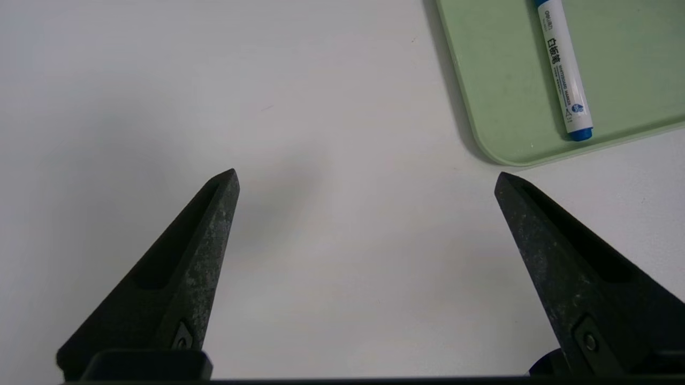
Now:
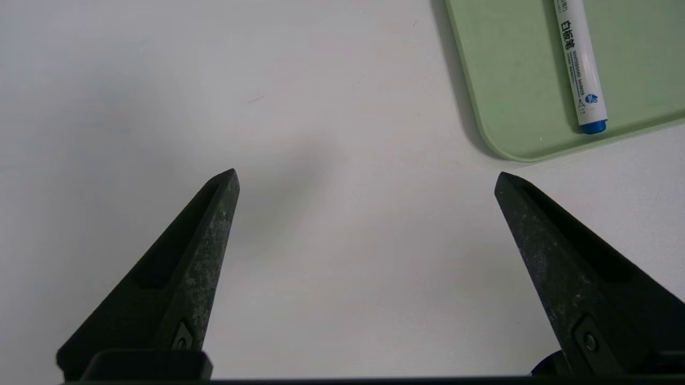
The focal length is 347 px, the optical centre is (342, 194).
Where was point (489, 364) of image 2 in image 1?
[490, 364]
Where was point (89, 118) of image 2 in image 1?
[107, 127]
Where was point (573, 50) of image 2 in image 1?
[559, 64]
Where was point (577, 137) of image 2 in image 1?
[566, 144]
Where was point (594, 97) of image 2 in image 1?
[580, 107]
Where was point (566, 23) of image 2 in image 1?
[552, 40]
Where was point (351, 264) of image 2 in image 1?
[354, 266]
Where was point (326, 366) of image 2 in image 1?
[330, 366]
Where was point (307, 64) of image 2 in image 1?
[313, 77]
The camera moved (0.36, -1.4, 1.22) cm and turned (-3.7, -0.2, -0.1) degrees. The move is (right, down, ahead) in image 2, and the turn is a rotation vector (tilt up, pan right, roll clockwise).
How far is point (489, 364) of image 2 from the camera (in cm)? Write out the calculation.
Same point in image 1: (490, 364)
Lens distortion: small
Corrected for the turn = (490, 364) rotated by (3.7, 0.2, 0.1) degrees = (487, 338)
Disparity in y = 338 - 364 = -26 px
Pixels from centre = 338 - 194 = 144 px
Depth = (focal length × move down - pixels from centre × move ahead) / disparity = (347 × (-1.4) - 144 × 1.22) / (-26) = (-485.8 - 175.68) / (-26) = -661.48 / (-26) = 25.4 cm
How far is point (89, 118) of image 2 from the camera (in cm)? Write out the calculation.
Same point in image 1: (107, 127)
Lens distortion: small
Corrected for the turn = (107, 127) rotated by (3.7, 0.2, 0.1) degrees = (105, 103)
Disparity in x = 105 - 89 = 16 px
Pixels from centre = 105 - 342 = -237 px
Depth = (focal length × move right - pixels from centre × move ahead) / disparity = (347 × 0.36 - (-237) × 1.22) / 16 = (124.92 - (-289.14)) / 16 = 414.06 / 16 = 25.9 cm
